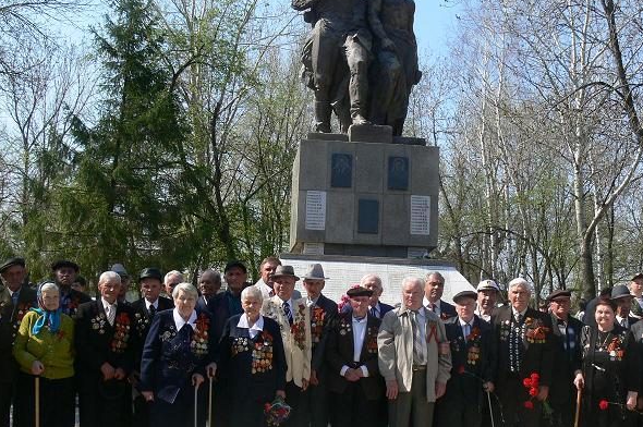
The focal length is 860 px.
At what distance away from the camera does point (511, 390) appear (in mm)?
7193

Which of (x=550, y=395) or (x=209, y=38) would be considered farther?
(x=209, y=38)

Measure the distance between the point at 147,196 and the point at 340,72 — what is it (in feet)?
30.5

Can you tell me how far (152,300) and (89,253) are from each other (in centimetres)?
1217

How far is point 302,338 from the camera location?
23.6ft

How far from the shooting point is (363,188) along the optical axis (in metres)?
11.5

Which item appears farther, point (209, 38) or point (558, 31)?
point (209, 38)

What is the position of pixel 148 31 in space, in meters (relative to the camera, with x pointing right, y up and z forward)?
(-4.26, 4.51, 21.32)

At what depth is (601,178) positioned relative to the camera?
24.4m

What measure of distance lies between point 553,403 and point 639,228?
3172cm

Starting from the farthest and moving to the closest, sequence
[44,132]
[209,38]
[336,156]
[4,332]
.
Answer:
[44,132]
[209,38]
[336,156]
[4,332]

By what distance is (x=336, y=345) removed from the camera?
7211mm

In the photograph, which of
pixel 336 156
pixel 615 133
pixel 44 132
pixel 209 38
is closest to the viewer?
pixel 336 156

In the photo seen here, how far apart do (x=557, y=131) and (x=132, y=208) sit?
11.6 metres

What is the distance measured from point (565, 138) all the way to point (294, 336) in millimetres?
18375

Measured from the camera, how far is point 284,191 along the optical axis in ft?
96.1

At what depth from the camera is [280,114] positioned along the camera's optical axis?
28.4 m

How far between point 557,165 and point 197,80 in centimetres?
1224

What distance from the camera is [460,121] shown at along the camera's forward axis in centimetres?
3246

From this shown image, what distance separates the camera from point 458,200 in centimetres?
3456

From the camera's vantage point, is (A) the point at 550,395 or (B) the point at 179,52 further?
(B) the point at 179,52

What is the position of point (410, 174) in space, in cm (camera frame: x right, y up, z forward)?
(120, 52, 1159)

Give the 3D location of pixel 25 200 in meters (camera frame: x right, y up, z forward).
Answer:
(-9.01, 0.38, 26.48)
